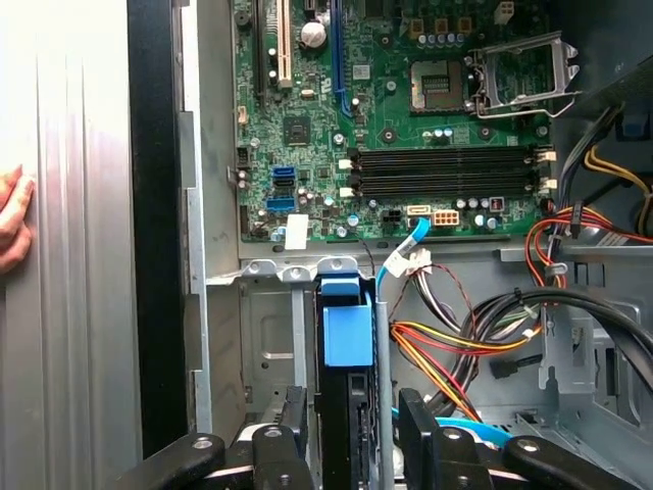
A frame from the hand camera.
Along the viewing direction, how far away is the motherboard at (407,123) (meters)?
Somewhere near 0.313 m.

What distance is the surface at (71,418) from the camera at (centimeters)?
Depth: 34.2 cm.

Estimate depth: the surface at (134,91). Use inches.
6.3 in, roughly.

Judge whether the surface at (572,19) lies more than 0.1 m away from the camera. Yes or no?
yes

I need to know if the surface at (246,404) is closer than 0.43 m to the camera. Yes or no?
yes

